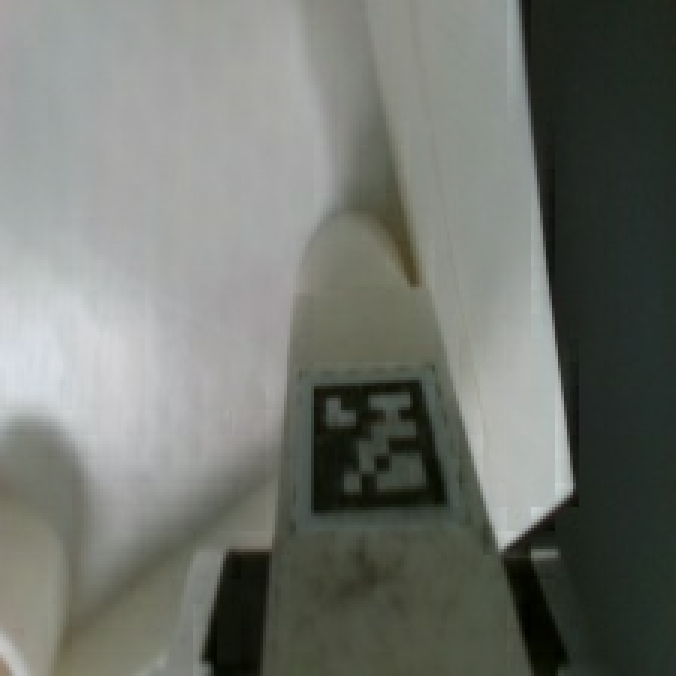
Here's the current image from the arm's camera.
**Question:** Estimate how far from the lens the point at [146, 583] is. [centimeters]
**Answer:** 15.6 centimeters

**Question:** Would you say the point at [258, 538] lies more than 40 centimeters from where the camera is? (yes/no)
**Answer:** no

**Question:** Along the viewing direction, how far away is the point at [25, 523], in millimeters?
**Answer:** 143 millimeters

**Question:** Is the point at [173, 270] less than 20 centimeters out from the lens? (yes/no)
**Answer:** yes

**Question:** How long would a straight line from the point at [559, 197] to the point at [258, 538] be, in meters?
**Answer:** 0.107 meters

